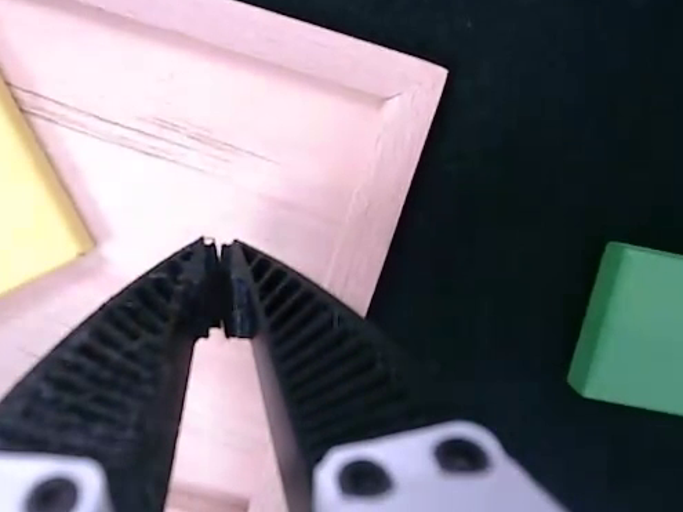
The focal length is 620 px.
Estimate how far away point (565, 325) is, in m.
0.15
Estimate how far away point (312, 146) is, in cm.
14.0
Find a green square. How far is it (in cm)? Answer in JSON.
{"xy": [645, 355], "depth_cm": 14.2}
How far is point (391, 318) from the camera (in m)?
0.15
